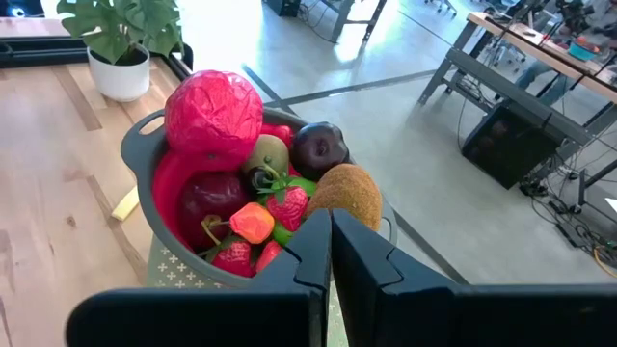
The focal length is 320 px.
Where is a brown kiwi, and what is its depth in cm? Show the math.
Pixel: (348, 191)
Edge pixels: (317, 187), (381, 201)
Size in the image = √((381 − 317)² + (201 − 187)²) = 66 px
Actual size ≈ 5.1 cm
Depth = focal length × actual size ÷ size in the image = 320 × 5.1 ÷ 66 = 24.7 cm
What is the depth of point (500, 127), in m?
2.317
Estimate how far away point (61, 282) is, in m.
0.357
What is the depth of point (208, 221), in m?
0.250
